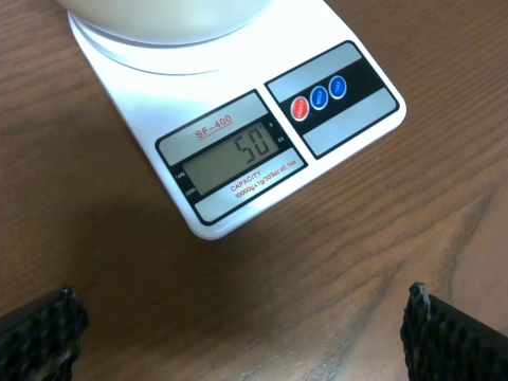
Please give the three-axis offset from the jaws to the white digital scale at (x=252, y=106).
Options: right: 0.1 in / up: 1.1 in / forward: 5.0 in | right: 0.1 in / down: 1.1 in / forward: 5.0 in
right: 0.1 in / up: 1.1 in / forward: 5.0 in
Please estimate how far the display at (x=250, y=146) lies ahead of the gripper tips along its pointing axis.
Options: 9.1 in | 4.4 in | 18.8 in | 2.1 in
4.4 in
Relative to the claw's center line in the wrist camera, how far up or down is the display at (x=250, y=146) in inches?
Up: 0.4 in.
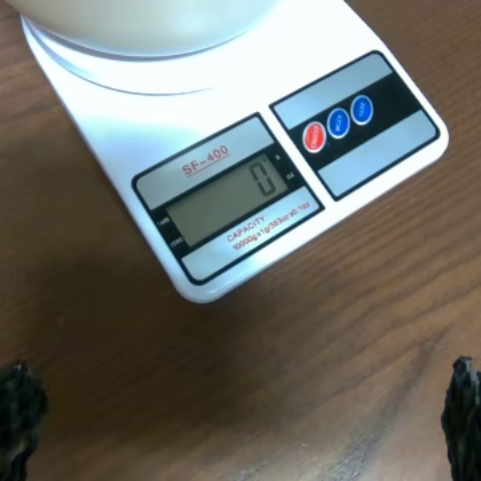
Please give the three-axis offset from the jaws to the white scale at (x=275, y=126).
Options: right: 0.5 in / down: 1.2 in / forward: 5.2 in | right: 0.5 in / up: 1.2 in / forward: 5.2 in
right: 0.5 in / up: 1.2 in / forward: 5.2 in
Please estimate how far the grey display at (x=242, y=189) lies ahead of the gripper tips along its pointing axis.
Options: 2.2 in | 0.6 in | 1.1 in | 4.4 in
4.4 in
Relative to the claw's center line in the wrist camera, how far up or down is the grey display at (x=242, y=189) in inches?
Up: 0.3 in.
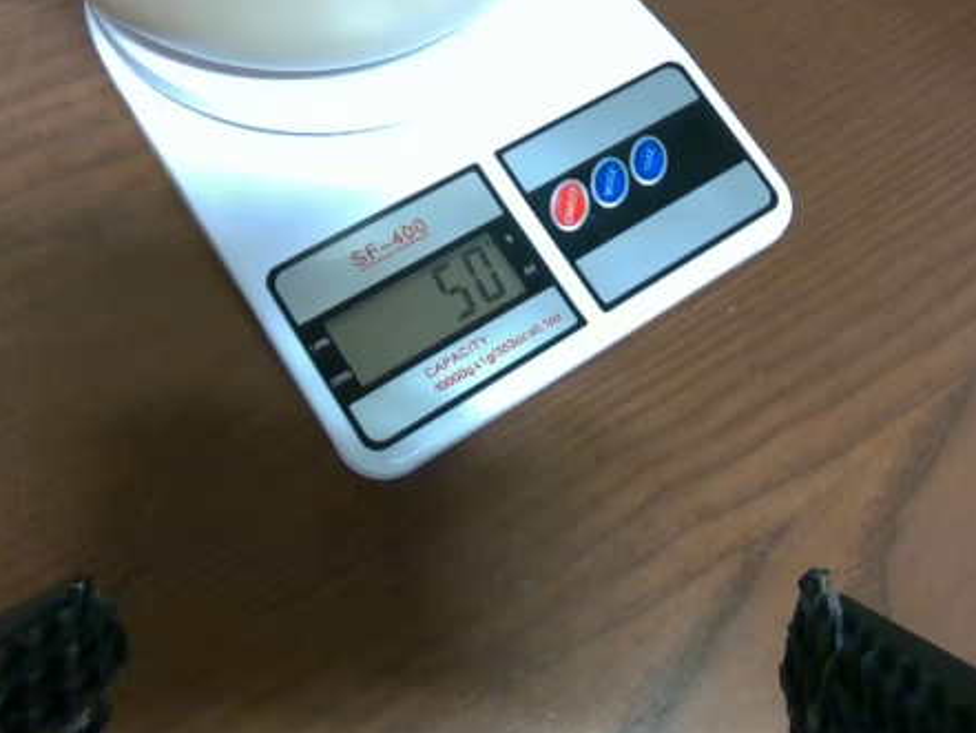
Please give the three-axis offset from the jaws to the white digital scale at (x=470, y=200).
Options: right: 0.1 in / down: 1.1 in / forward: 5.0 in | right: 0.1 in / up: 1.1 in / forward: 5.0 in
right: 0.1 in / up: 1.1 in / forward: 5.0 in
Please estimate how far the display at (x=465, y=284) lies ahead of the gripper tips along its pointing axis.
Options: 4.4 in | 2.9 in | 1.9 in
4.4 in
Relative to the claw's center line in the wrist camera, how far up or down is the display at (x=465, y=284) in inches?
Up: 0.4 in.
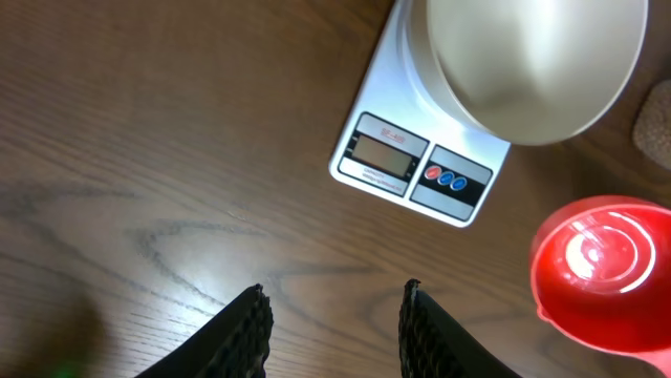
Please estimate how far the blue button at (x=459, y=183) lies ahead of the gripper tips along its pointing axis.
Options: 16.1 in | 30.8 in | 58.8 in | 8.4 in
8.4 in
